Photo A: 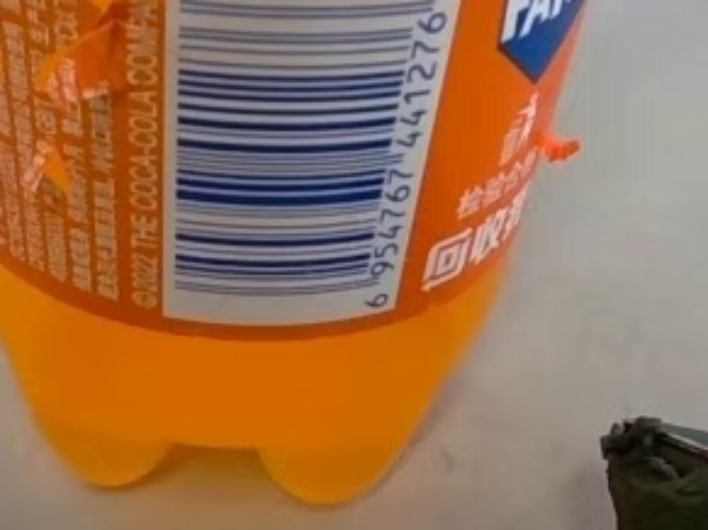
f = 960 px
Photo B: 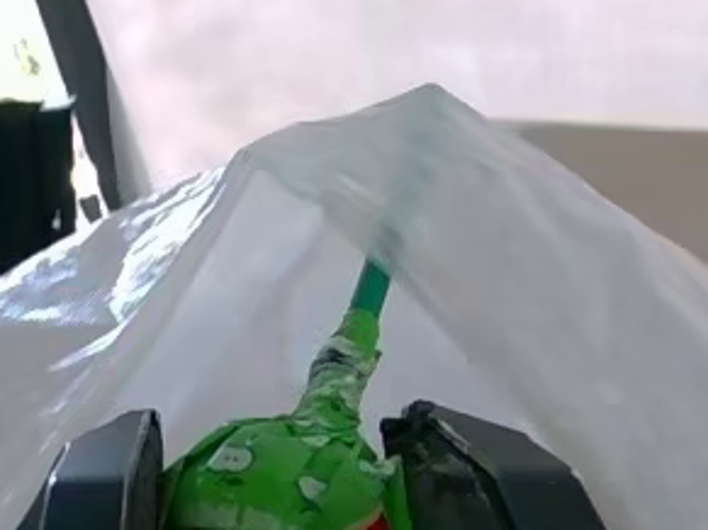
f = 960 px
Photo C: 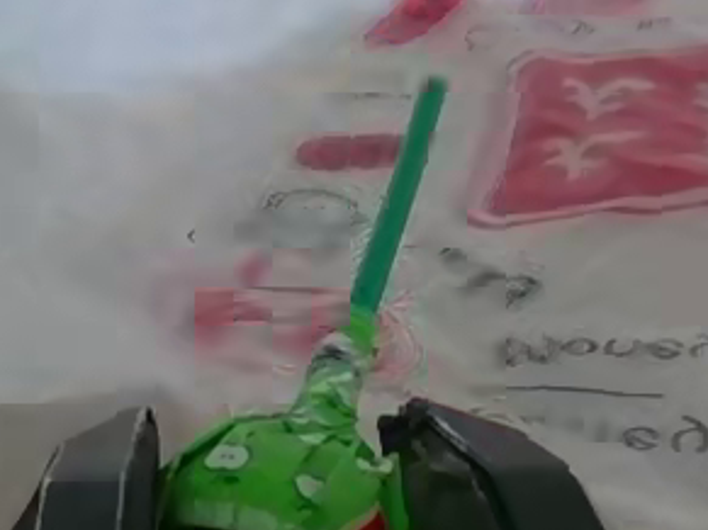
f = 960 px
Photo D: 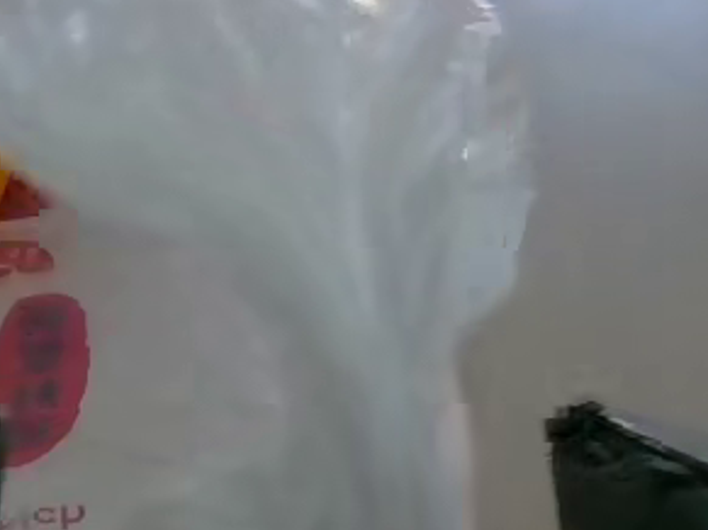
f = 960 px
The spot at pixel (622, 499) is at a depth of 9 cm.
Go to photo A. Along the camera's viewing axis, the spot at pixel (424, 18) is 8 cm out.
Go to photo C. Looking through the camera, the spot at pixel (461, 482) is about 8 cm away.
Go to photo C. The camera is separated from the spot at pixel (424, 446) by 9 cm.
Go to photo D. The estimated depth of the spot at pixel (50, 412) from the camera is 22 cm.
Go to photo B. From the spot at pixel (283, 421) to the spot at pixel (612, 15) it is 75 cm.
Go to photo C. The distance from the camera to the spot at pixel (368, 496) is 8 cm.
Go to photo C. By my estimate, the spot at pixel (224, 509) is 8 cm from the camera.
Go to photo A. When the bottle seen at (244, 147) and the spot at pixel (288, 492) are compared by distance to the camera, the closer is the bottle seen at (244, 147).
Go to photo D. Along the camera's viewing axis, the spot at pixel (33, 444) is 21 cm out.
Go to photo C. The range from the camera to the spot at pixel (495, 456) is 8 cm.
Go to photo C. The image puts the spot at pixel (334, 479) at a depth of 8 cm.
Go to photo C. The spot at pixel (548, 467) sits 8 cm from the camera.
